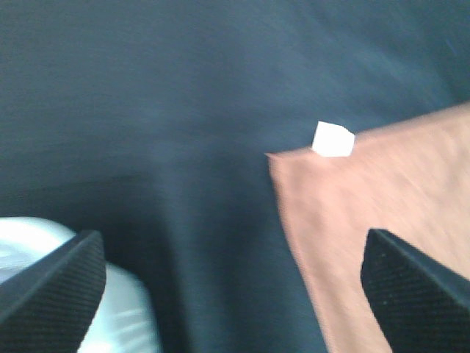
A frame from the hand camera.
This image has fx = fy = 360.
> Give me the depth of the tag.
[a] 83.4cm
[b] 41.6cm
[b] 41.6cm
> Can you tell whether the tag is broader than 8.6cm?
[a] Yes
[b] No
[b] No
